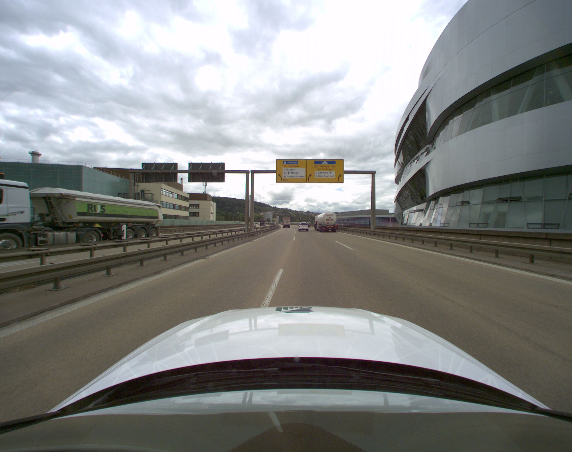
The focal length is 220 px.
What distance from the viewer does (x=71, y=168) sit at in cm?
5110

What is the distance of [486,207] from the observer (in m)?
32.8

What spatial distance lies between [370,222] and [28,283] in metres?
26.8

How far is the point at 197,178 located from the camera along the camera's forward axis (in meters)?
27.9

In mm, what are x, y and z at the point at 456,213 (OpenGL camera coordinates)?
(29132, 2132, -37384)

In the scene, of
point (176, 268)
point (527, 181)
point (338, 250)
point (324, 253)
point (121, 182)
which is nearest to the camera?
point (176, 268)

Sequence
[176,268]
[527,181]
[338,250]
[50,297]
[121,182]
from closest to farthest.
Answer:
1. [50,297]
2. [176,268]
3. [338,250]
4. [527,181]
5. [121,182]

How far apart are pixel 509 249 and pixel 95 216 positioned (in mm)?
20428

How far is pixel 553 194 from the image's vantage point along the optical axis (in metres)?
26.8

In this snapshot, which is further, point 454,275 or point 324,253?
point 324,253

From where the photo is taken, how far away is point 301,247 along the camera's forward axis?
14062mm

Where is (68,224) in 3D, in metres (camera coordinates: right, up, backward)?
(-12.98, 0.10, -13.67)

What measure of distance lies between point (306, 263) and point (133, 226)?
50.6 feet

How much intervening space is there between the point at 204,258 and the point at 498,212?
40.0m

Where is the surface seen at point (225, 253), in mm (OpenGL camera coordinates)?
(-3218, -1420, -12024)

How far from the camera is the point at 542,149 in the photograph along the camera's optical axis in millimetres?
26678

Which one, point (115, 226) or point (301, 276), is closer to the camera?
point (301, 276)

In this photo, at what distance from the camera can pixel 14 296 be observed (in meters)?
4.63

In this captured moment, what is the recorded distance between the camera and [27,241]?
1031 cm

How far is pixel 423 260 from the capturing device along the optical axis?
28.1ft

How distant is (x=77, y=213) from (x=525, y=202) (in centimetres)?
4674

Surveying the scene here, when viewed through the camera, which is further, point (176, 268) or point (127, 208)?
point (127, 208)

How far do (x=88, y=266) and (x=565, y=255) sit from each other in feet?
41.5
